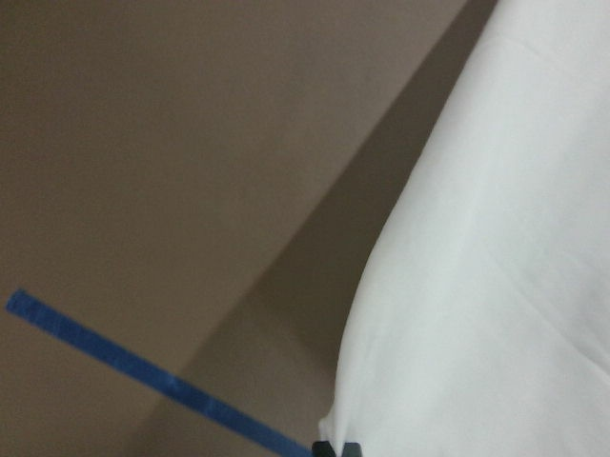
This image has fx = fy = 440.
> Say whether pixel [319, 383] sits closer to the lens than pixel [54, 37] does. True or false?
false
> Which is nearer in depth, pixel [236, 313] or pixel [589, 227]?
pixel [236, 313]
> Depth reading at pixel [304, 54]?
about 20.7 cm
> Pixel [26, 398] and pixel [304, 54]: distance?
about 19.9 cm
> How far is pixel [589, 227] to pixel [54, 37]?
about 28.8 cm
